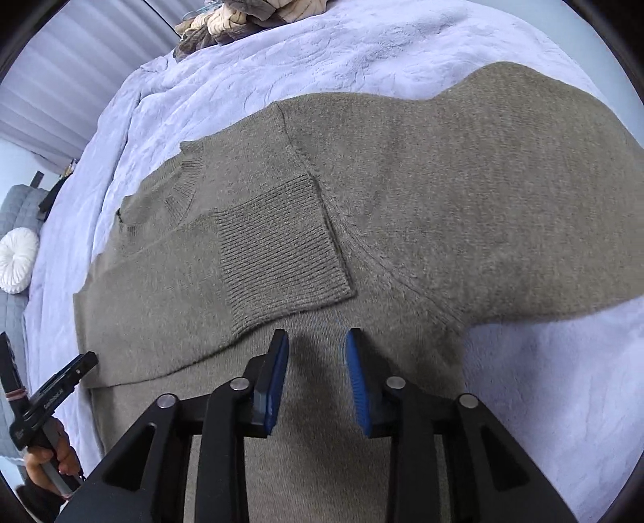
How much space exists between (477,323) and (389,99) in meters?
0.150

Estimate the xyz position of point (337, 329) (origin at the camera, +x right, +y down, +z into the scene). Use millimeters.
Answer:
(11, 29, 125)

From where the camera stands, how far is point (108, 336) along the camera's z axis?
0.197 metres

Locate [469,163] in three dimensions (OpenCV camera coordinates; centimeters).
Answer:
(7.8, -5.6, 10.0)

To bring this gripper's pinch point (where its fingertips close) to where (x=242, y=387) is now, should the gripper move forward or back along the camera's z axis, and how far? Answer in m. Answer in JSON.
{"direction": "back", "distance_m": 0.053}

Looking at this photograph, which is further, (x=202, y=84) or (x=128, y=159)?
(x=128, y=159)

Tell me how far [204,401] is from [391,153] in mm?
158

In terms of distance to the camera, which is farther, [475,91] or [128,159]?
[128,159]

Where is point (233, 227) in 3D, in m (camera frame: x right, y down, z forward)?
(-0.059, -0.033, 0.166)

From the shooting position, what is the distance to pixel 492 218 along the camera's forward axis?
0.092m

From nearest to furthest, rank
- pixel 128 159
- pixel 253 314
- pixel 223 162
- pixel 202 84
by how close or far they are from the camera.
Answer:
pixel 253 314 < pixel 223 162 < pixel 202 84 < pixel 128 159

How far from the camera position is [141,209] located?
20.5cm

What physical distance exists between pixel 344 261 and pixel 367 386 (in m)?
0.070

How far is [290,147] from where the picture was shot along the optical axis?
0.155 m

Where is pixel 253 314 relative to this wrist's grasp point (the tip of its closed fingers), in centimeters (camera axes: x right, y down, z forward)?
(-3.8, -1.3, 1.2)

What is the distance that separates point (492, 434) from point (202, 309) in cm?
17.2

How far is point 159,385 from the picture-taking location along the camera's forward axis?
157mm

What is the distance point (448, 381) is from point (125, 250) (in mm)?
296

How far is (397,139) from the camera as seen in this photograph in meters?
0.133

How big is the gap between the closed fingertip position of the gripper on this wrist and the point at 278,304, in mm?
31

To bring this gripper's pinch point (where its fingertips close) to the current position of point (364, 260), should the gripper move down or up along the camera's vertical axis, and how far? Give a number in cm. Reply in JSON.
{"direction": "up", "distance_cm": 4.3}

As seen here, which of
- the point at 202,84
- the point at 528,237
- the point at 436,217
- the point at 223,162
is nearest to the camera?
the point at 528,237

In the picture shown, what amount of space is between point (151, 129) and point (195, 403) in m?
0.429

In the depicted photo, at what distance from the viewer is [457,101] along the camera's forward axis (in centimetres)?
9.9

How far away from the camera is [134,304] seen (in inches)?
7.41

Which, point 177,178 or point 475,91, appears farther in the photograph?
point 177,178

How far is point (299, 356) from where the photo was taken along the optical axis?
0.128m
